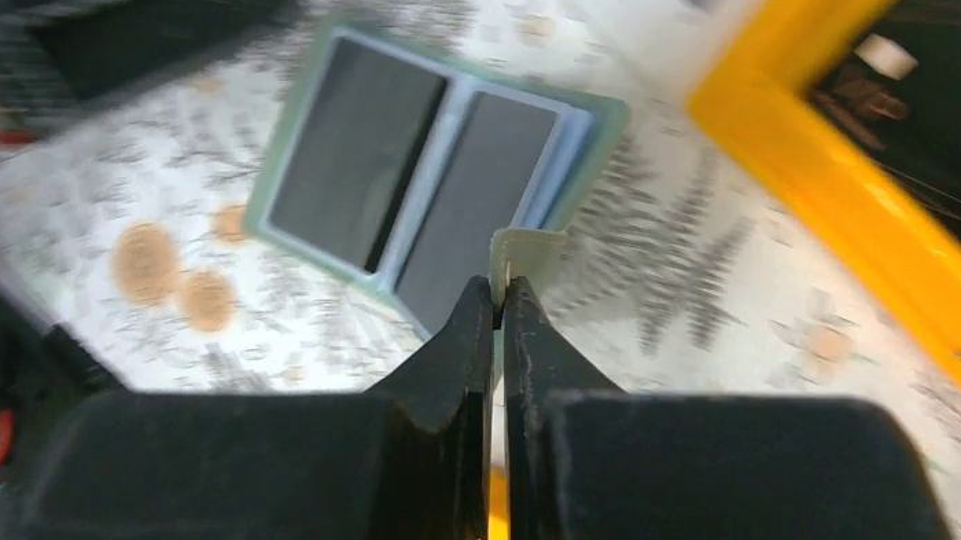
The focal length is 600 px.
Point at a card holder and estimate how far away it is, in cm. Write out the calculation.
Location: (434, 155)
Endpoints: (383, 300), (474, 64)
Size in the image = sqrt((474 - 383)^2 + (300 - 64)^2) = 253 px
Physical size: about 10.3 cm
Distance = focal length * physical size / size in the image = 600 * 10.3 / 253 = 24.4 cm
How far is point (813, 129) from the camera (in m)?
0.16
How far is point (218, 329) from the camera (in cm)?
27.2
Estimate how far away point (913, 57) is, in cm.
18.8
